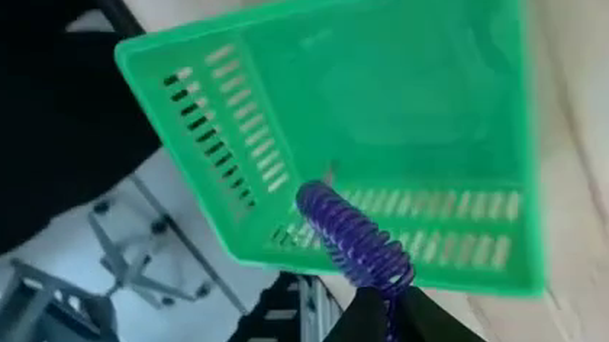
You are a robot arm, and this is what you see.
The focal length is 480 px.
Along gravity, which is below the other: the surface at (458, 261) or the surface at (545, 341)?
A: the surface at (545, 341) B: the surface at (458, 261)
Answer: A
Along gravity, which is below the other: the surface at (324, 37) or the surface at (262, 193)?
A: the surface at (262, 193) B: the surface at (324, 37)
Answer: B
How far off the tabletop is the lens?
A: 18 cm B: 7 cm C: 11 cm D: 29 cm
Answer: A
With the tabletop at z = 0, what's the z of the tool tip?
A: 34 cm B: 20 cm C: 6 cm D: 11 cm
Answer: D
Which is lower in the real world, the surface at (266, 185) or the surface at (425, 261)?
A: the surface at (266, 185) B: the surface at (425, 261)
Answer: A
